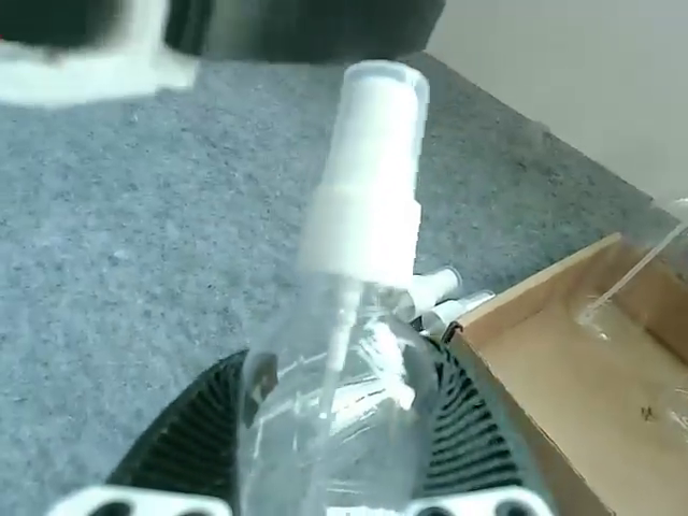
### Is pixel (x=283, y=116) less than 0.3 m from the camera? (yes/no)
no

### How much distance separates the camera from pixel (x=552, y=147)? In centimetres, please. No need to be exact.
about 43 cm

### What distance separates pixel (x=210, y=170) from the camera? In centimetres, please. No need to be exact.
about 32 cm

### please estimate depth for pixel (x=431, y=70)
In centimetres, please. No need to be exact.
about 49 cm

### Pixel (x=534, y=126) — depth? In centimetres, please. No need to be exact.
about 46 cm

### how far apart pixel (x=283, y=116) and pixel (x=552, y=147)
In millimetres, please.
about 239 mm

